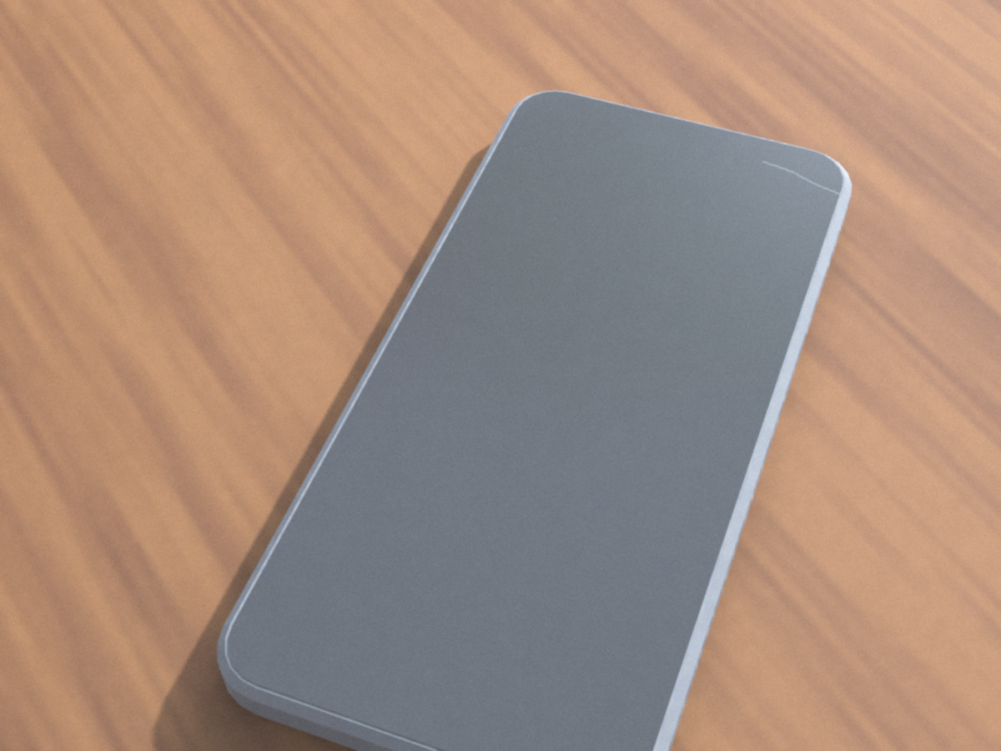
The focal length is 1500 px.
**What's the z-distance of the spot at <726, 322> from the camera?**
0.280 m.

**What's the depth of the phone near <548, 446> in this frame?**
0.263 m.

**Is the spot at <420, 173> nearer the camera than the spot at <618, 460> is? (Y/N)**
N.

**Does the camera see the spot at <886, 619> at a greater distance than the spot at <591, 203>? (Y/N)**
N.

